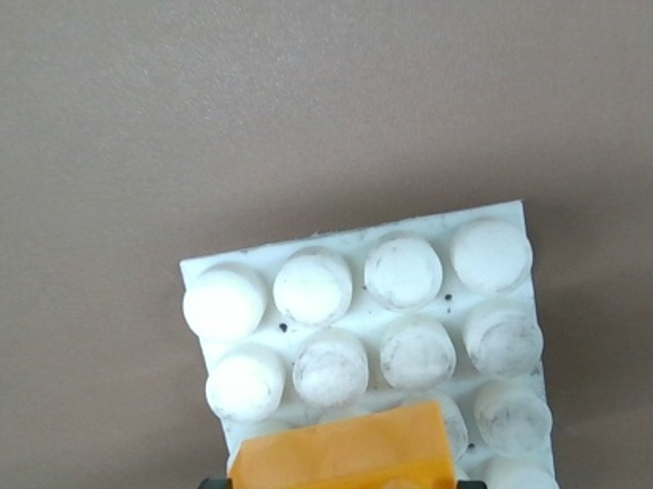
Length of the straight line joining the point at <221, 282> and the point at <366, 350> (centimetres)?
6.0
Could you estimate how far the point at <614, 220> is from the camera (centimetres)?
22.7
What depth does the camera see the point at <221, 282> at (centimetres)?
21.6
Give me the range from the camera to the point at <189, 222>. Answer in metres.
0.235
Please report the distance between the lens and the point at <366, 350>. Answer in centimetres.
23.1
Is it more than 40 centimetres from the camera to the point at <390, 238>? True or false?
False.
